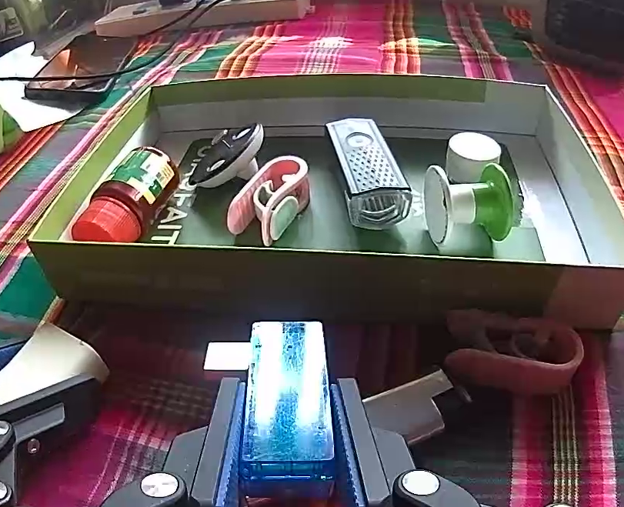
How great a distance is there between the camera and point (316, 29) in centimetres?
42.5

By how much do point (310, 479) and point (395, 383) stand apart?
0.063m

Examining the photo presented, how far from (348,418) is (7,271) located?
20.0 cm

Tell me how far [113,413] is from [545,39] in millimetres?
433

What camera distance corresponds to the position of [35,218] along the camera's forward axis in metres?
0.240

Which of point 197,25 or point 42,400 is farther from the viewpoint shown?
point 197,25

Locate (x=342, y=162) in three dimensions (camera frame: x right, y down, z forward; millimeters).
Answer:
(14, -41, 210)

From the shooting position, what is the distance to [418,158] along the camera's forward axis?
24.6cm

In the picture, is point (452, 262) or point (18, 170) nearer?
point (452, 262)

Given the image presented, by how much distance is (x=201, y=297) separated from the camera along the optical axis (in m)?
0.174

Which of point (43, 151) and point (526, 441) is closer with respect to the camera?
point (526, 441)

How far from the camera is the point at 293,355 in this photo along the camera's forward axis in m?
0.127

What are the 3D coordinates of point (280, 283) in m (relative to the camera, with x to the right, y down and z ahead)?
(-0.011, 0.010, 0.163)

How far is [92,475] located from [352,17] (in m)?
0.473

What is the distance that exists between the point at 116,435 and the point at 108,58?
374 millimetres

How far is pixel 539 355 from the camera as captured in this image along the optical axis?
0.480ft

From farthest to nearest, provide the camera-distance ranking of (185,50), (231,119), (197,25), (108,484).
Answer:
(197,25)
(185,50)
(231,119)
(108,484)

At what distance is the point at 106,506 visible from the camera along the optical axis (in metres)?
0.068

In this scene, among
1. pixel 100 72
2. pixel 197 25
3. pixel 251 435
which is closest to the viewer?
pixel 251 435

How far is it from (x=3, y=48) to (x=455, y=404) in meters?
0.724

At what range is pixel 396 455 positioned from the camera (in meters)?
0.090

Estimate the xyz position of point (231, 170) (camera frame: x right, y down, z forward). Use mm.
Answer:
(-39, -41, 226)

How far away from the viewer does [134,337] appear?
0.175 metres
